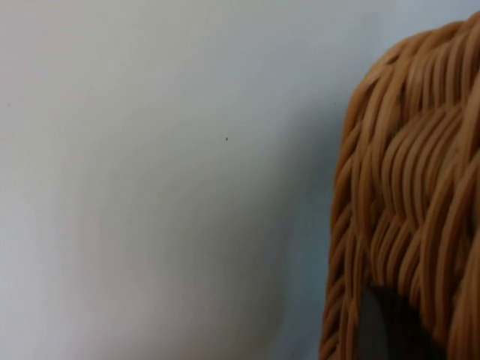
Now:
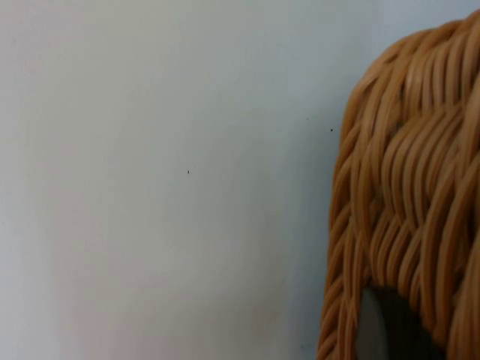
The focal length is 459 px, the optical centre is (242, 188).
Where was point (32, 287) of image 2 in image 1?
[49, 246]
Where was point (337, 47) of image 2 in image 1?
[383, 23]
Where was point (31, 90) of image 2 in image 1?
out of view
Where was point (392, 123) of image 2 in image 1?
moved
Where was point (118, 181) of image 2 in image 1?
[164, 128]
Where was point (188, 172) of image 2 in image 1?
[233, 131]
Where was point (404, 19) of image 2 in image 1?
[435, 11]
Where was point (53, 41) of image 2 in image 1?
out of view
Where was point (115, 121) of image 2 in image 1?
[172, 52]
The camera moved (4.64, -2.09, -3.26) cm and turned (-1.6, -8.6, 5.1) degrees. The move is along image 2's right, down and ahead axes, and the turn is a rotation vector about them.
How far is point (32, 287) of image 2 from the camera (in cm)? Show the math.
Same point in image 1: (49, 246)
Lens distortion: small
Corrected for the turn = (49, 246) rotated by (1.6, 8.6, -5.1) degrees = (131, 244)
Shift in x = 131 - 32 = 99 px
Pixels from centre = 131 - 242 = -111 px
Depth = (focal length * move right - pixels from centre * move ahead) / shift = (459 * 4.64 - (-111) * (-3.26)) / 99 = (2129.76 - 361.86) / 99 = 1767.9 / 99 = 17.9 cm
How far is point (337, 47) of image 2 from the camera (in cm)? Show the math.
Same point in image 1: (383, 23)
Lens distortion: small
Corrected for the turn = (383, 23) rotated by (1.6, 8.6, -5.1) degrees = (447, -18)
Shift in x = 447 - 337 = 110 px
Pixels from centre = 447 - 242 = 205 px
Depth = (focal length * move right - pixels from centre * move ahead) / shift = (459 * 4.64 - 205 * (-3.26)) / 110 = (2129.76 - (-668.3)) / 110 = 2798.06 / 110 = 25.4 cm
